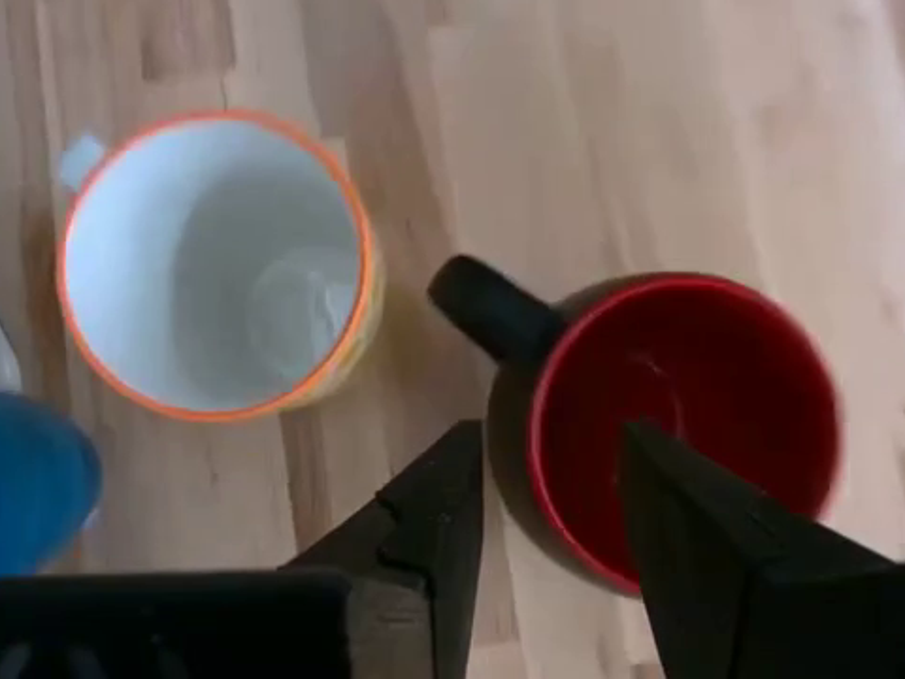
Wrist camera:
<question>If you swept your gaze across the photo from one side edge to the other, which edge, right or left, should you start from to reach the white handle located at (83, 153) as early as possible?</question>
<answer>left</answer>
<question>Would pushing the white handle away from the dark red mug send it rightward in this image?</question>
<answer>no</answer>
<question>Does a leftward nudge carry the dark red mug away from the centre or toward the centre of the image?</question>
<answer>toward the centre</answer>
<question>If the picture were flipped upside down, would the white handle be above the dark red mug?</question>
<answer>no</answer>
